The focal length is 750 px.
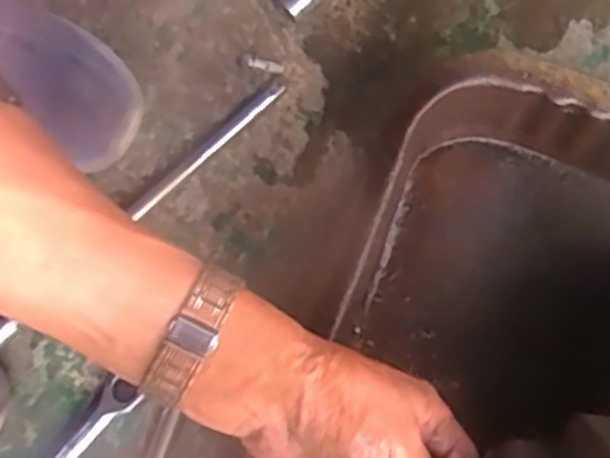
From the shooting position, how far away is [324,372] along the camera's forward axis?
34.3cm

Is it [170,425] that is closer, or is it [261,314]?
[261,314]

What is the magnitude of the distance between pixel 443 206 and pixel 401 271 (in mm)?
53

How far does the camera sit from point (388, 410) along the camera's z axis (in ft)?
1.13

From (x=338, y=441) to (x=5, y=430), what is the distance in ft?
0.93

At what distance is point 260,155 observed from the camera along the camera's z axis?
0.54 m

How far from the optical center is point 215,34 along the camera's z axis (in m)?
0.55

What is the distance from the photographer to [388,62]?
1.743ft

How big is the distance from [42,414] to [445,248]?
0.922 ft

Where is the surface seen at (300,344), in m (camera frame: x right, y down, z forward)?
(0.000, 0.050, 0.345)

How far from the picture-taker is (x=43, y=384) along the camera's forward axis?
1.760ft

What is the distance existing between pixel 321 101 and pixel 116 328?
0.26 metres

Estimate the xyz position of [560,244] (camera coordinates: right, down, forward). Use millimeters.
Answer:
(175, 11, 497)

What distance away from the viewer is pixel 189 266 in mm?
340

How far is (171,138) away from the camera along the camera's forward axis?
0.55 metres

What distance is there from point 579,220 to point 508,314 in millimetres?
81

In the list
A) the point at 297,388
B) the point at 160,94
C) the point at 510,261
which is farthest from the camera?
the point at 160,94

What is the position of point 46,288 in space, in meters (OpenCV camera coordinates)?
(-0.101, 0.022, 0.324)

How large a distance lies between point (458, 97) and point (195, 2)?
21.6 centimetres

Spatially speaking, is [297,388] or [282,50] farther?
[282,50]

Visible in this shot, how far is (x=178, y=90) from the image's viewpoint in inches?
21.74

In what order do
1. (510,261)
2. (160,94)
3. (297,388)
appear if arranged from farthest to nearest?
(160,94), (510,261), (297,388)
